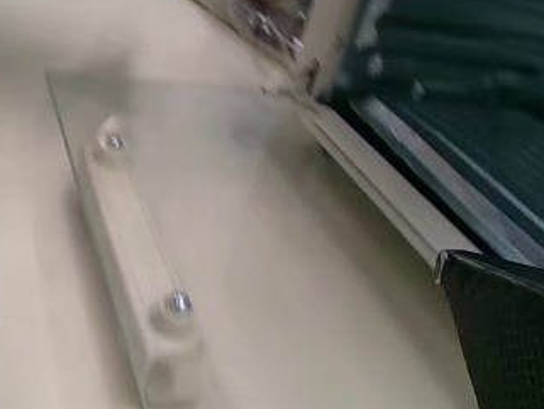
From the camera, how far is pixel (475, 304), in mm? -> 96 millimetres.
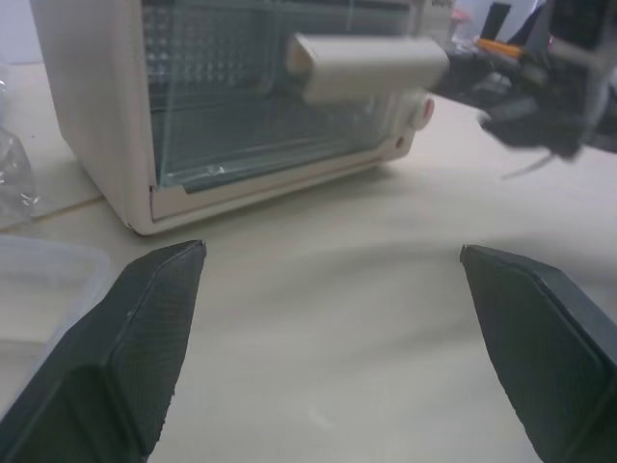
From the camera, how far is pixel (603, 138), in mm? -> 260 millimetres.
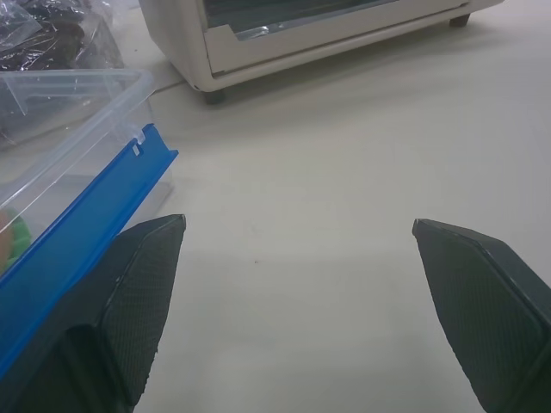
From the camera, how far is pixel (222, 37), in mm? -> 234 millimetres.
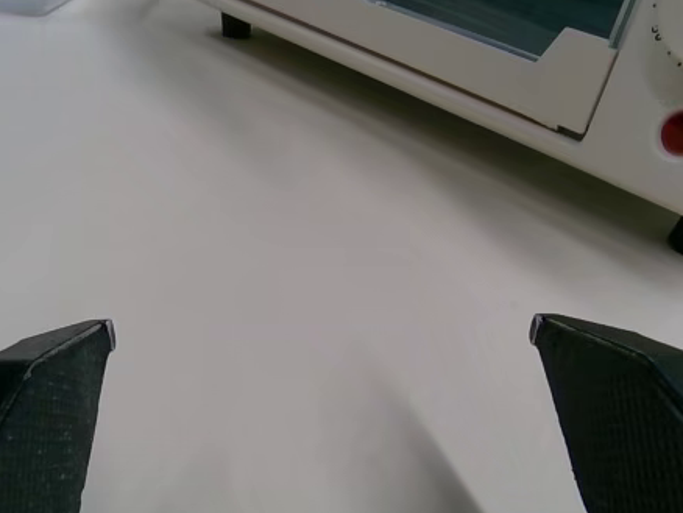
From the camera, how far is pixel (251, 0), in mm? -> 318 millimetres.
